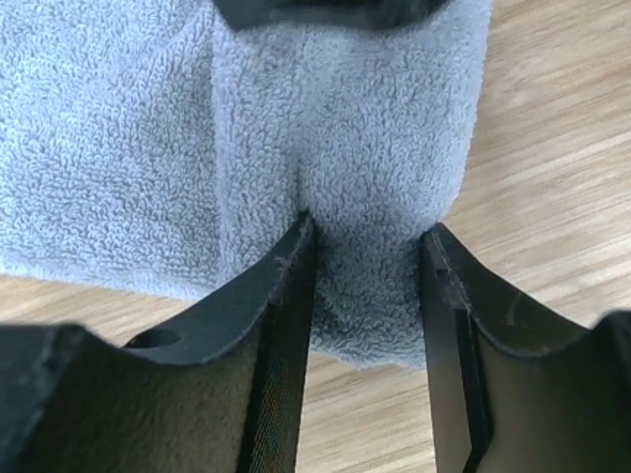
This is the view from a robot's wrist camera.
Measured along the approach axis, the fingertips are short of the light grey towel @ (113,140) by 1.5 centimetres.
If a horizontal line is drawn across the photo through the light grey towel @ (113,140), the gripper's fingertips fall below it.
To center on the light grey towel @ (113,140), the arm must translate left.
